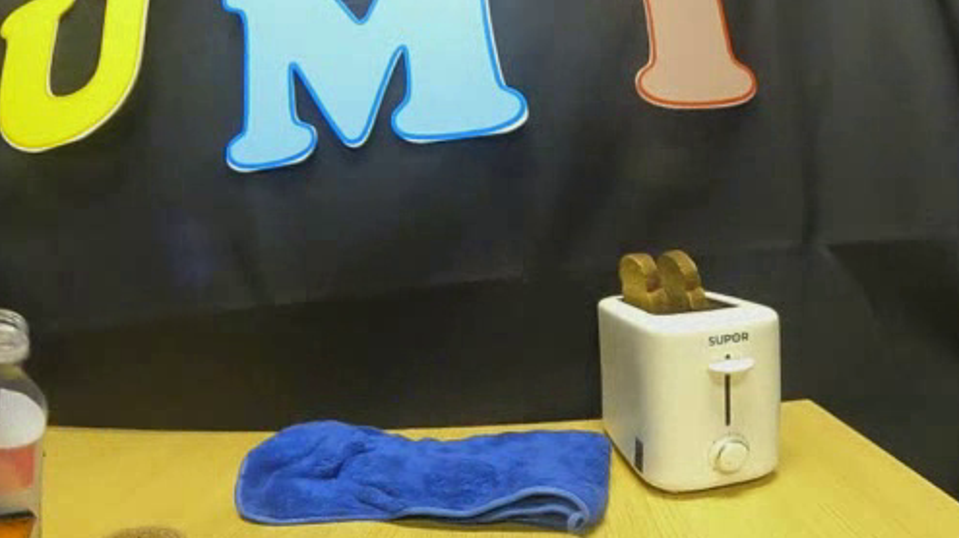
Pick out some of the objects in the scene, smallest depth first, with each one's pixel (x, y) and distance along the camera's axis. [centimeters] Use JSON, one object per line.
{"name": "white toaster", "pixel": [692, 399], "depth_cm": 44.8}
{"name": "blue towel", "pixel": [322, 471], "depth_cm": 54.6}

